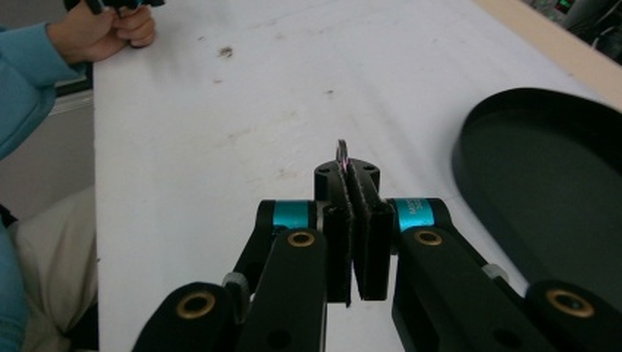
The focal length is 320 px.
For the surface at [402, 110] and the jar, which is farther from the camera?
not in the image

